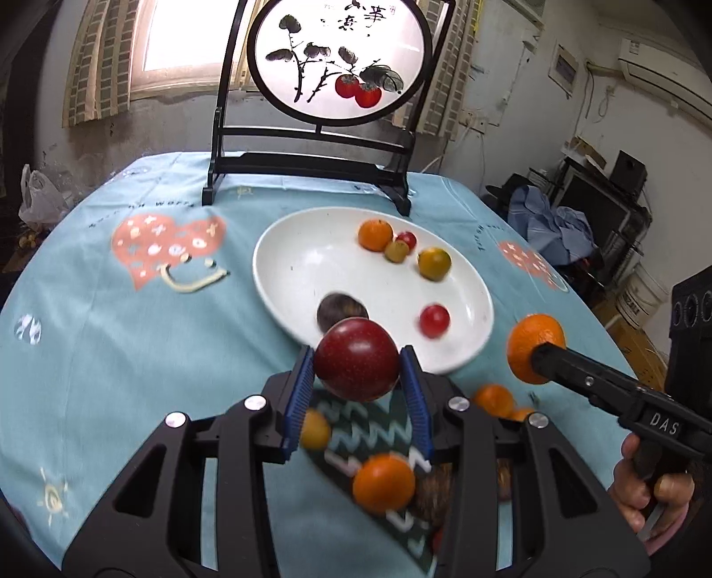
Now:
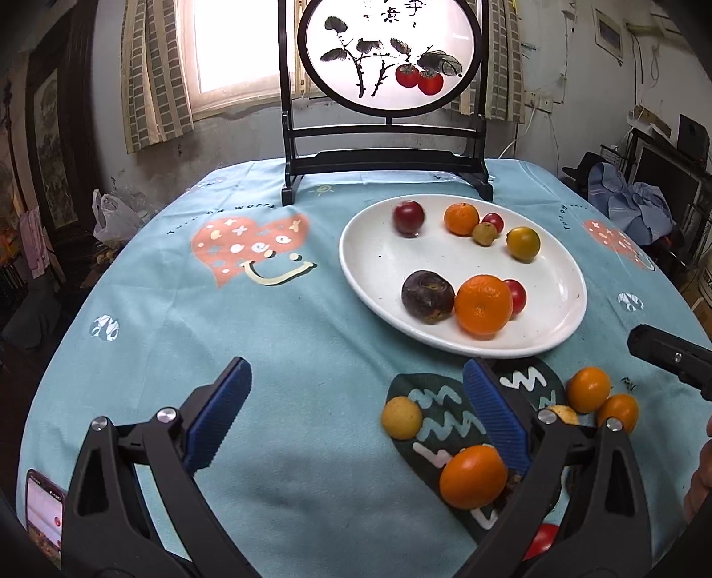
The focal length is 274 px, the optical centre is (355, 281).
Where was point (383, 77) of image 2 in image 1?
[322, 84]
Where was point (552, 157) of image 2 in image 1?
[477, 174]
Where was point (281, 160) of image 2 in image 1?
[207, 155]
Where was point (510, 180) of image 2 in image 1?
[430, 196]
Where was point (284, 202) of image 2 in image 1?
[203, 202]
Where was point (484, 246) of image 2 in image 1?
[395, 263]
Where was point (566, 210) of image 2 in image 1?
[482, 230]
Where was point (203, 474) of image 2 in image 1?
hidden
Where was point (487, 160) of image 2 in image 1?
[410, 174]
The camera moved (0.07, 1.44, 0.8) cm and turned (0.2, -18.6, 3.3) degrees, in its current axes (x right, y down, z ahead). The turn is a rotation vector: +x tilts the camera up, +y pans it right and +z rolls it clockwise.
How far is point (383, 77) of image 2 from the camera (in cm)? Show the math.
In image 1: (322, 84)
Lens distortion: too large to triangulate
Depth ≈ 35.9 cm
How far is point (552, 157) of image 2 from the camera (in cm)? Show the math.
In image 1: (477, 174)
Lens distortion: too large to triangulate
Depth ≈ 98.5 cm
